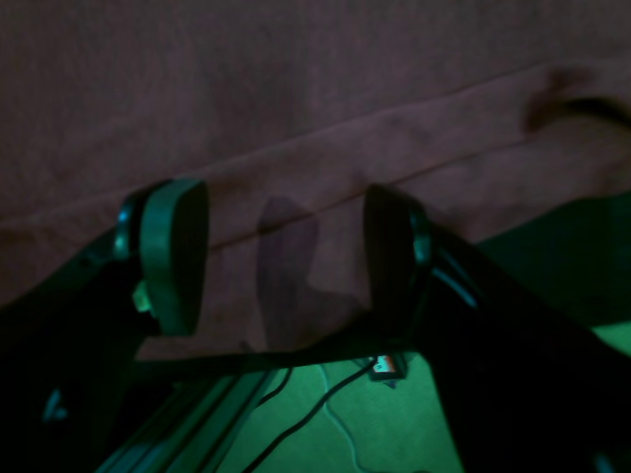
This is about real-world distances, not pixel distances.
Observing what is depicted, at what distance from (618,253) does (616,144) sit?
37 mm

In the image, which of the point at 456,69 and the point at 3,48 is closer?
the point at 456,69

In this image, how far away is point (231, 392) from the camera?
38.6cm

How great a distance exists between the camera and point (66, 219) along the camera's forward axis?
198mm

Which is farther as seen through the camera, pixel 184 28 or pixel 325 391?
pixel 325 391

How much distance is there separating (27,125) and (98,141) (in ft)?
0.17

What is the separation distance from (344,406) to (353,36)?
1130 mm

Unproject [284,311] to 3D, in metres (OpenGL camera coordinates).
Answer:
(-0.015, -0.035, -0.166)

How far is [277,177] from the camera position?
15.3cm

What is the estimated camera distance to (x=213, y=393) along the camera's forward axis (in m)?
0.36

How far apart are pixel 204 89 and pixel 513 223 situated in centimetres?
13.2

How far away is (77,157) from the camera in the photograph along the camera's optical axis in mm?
183

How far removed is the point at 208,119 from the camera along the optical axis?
155 mm

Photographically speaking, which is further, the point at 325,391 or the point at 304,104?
the point at 325,391

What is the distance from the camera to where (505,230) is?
5.29 inches

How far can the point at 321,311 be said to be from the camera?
15.9 centimetres

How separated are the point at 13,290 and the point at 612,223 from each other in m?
0.33

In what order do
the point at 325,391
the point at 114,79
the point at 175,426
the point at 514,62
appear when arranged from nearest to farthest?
the point at 514,62
the point at 114,79
the point at 175,426
the point at 325,391

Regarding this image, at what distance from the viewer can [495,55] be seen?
119mm

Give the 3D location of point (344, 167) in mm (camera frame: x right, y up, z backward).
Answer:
(11, 27, -143)

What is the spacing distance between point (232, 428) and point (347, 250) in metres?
0.32

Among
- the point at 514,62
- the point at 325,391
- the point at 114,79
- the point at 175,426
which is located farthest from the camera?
the point at 325,391

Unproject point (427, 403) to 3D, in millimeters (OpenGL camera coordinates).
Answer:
(300, -453, -1009)
